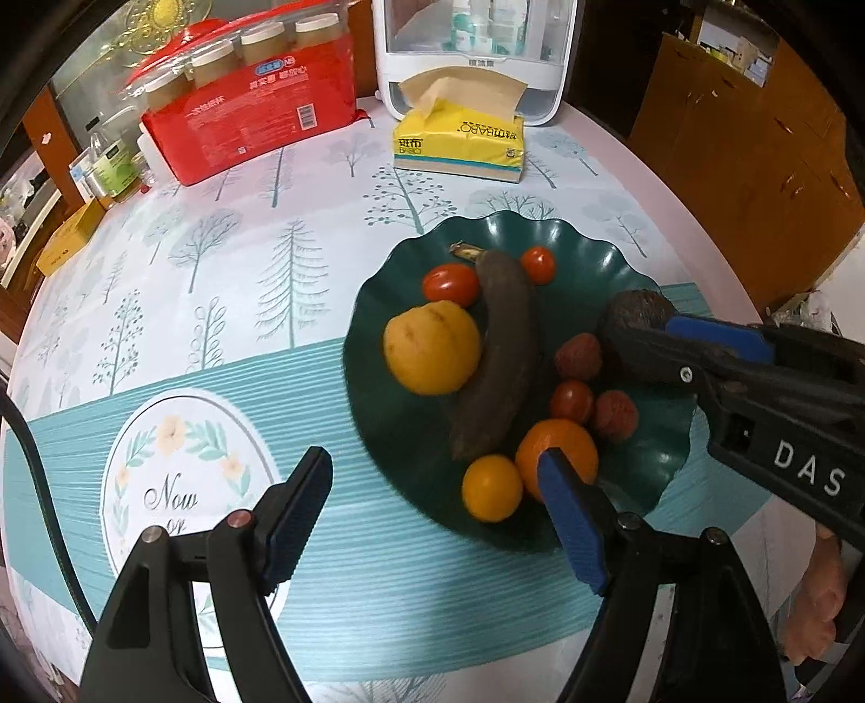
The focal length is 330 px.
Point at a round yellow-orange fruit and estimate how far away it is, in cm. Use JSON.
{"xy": [432, 346], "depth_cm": 16.3}
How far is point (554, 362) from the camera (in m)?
0.193
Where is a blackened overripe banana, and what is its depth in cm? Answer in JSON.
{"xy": [499, 352], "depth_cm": 17.8}
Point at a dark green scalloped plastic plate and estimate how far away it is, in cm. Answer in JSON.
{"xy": [584, 259], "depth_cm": 23.6}
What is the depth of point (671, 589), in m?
0.143
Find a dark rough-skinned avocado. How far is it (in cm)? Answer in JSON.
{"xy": [643, 308], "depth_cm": 17.0}
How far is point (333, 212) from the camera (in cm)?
28.3
